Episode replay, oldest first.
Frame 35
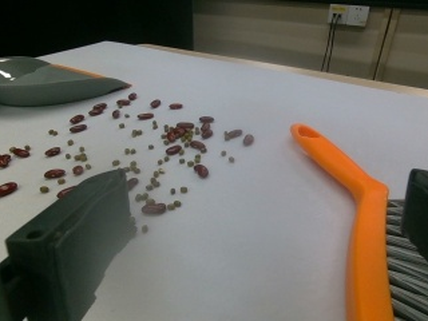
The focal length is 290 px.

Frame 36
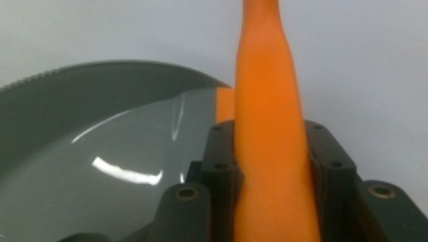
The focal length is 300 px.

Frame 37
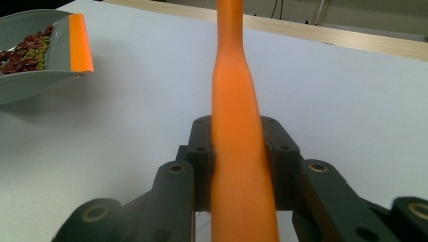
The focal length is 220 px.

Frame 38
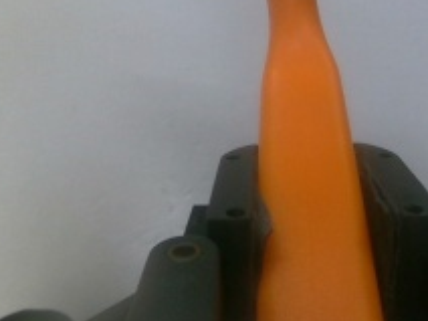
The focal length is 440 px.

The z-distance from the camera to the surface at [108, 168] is 179 millimeters.
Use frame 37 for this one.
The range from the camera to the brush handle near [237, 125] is 96 millimeters.
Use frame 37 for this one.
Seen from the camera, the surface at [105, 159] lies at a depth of 200 millimeters.
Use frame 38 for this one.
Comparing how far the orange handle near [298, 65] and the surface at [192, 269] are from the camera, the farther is the orange handle near [298, 65].
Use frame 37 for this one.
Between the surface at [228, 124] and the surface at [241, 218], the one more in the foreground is the surface at [241, 218].
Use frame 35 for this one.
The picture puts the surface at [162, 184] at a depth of 222 millimeters.
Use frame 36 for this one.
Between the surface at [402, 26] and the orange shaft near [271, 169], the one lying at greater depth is the surface at [402, 26].
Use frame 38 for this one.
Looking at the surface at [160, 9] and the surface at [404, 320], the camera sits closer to the surface at [404, 320].
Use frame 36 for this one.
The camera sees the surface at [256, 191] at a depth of 82 millimeters.
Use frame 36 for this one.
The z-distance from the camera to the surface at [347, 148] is 160 millimeters.
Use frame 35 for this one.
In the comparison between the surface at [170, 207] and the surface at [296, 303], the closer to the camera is the surface at [296, 303].
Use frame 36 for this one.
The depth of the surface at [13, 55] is 226 millimeters.
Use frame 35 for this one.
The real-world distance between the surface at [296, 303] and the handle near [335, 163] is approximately 113 millimeters.
